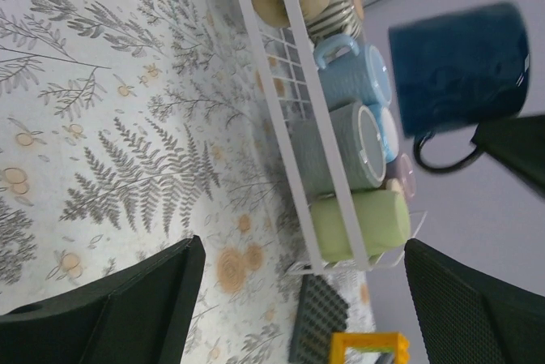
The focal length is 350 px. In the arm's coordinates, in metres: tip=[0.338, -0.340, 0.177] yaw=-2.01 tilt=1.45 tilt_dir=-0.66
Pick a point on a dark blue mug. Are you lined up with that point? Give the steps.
Dark blue mug: pixel (457, 50)
Where the gripper would land if it went straight down: (75, 281)
Error right in the image ~ 0.070 m
Error up in the image ~ 0.142 m
Image right, in the arm's axes = (cos(yaw), sin(yaw)) = (cos(-2.01), sin(-2.01)) = (-0.425, -0.905)
Image up, in the arm's axes = (-sin(yaw), cos(yaw)) = (0.905, -0.425)
Move = error right * image right + error up * image up = 0.070 * (-0.425, -0.905) + 0.142 * (0.905, -0.425) = (0.099, -0.124) m
Target = tip + move = (0.338, -0.340) + (0.099, -0.124) = (0.437, -0.464) m
Distance to move = sqrt(0.099**2 + (-0.124)**2) = 0.159 m
Lined up (within 0.02 m)? 0.159 >= 0.02, so no
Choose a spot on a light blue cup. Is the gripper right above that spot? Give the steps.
Light blue cup: pixel (355, 80)
Where the gripper would land if it went straight down: (75, 281)
Error right in the image ~ 0.230 m
Error up in the image ~ 0.312 m
Image right, in the arm's axes = (cos(yaw), sin(yaw)) = (cos(-2.01), sin(-2.01)) = (-0.425, -0.905)
Image up, in the arm's axes = (-sin(yaw), cos(yaw)) = (0.905, -0.425)
Move = error right * image right + error up * image up = 0.230 * (-0.425, -0.905) + 0.312 * (0.905, -0.425) = (0.185, -0.341) m
Target = tip + move = (0.338, -0.340) + (0.185, -0.341) = (0.523, -0.681) m
Distance to move = sqrt(0.185**2 + (-0.341)**2) = 0.388 m
Lined up (within 0.02 m)? 0.388 >= 0.02, so no
